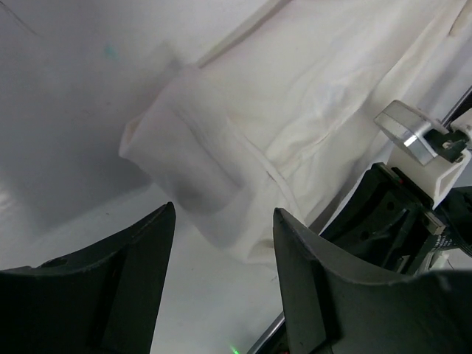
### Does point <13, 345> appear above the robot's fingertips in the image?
No.

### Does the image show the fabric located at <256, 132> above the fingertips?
Yes.

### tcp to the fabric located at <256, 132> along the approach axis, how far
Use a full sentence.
In the pointing direction, the distance still to close between the jaws and the fabric located at <256, 132> is 60mm.

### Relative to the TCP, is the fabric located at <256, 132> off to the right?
yes

